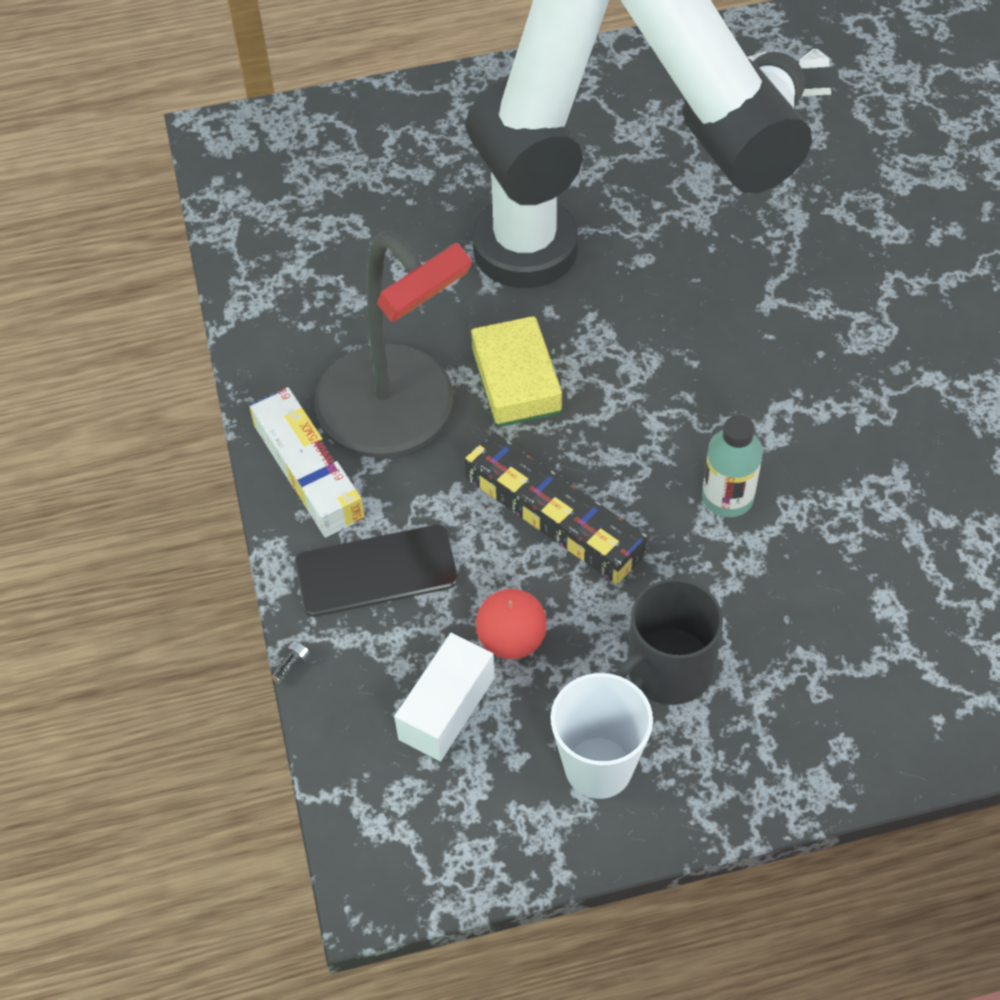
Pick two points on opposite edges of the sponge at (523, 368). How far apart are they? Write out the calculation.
True size ≈ 7.8 cm
Edges: (482, 382), (550, 360)
Apparent size = √((550 - 482)² + (382 - 360)²) = 71 px
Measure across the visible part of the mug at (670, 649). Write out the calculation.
True size ≈ 11.9 cm
Edges: (657, 702), (688, 581)
Apparent size = √((688 - 657)² + (702 - 581)²) = 125 px
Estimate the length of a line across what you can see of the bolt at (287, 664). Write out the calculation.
True size ≈ 4.2 cm
Edges: (275, 680), (303, 646)
Apparent size = √((303 - 275)² + (680 - 646)²) = 44 px
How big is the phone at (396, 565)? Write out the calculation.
True size ≈ 15.6 cm
Edges: (299, 586), (452, 554)
Apparent size = √((452 - 299)² + (586 - 554)²) = 156 px
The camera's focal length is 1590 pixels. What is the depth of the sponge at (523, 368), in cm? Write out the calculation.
Distance = focal length × true size / apparent size = 1590 × 7.8 / 71 = 174.7 cm
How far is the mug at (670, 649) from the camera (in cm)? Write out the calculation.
Distance = focal length × true size / apparent size = 1590 × 11.9 / 125 = 151.4 cm
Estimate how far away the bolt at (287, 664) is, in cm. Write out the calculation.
Distance = focal length × true size / apparent size = 1590 × 4.2 / 44 = 151.8 cm
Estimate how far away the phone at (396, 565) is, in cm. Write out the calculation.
Distance = focal length × true size / apparent size = 1590 × 15.6 / 156 = 159.0 cm
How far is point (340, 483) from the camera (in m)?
1.621
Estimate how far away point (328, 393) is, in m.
1.713
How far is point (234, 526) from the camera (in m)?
2.640
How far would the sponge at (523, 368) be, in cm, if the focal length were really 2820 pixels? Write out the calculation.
Distance = focal length × true size / apparent size = 2820 × 7.8 / 71 = 309.8 cm
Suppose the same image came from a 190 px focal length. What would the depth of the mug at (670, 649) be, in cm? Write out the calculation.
Distance = focal length × true size / apparent size = 190 × 11.9 / 125 = 18.1 cm
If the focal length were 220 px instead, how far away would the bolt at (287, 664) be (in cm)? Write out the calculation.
Distance = focal length × true size / apparent size = 220 × 4.2 / 44 = 21.0 cm
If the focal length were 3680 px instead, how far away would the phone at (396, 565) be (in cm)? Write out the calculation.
Distance = focal length × true size / apparent size = 3680 × 15.6 / 156 = 368.0 cm
